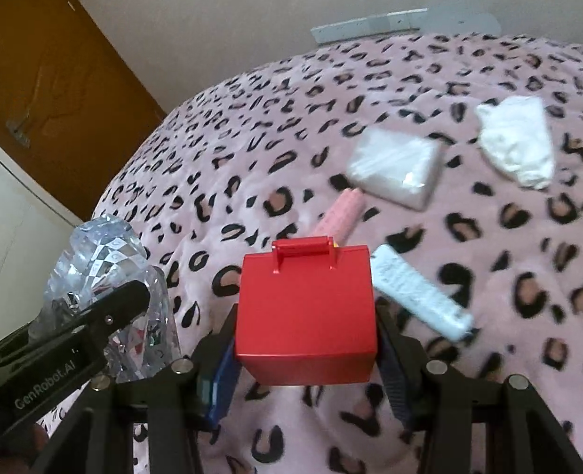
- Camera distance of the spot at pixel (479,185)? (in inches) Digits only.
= 9.0
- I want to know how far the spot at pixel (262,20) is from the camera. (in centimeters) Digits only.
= 103.4
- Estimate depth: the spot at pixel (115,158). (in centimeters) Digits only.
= 144.3
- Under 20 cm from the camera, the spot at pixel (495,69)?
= no
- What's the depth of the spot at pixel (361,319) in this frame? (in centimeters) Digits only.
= 9.1
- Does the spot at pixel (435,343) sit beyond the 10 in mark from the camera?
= no
